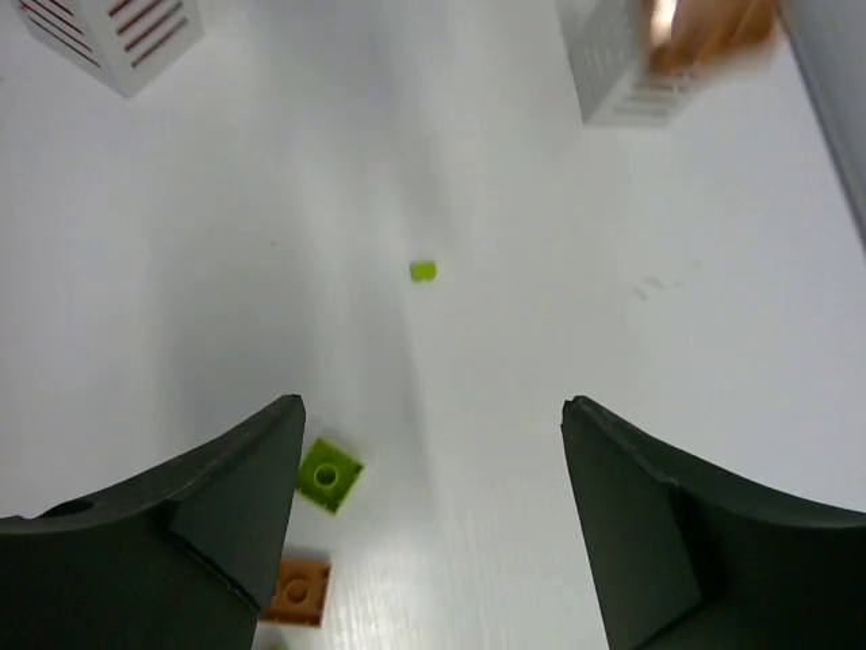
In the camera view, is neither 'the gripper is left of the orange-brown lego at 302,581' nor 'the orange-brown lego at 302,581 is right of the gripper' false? no
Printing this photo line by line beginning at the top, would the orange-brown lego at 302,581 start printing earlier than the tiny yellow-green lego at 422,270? no
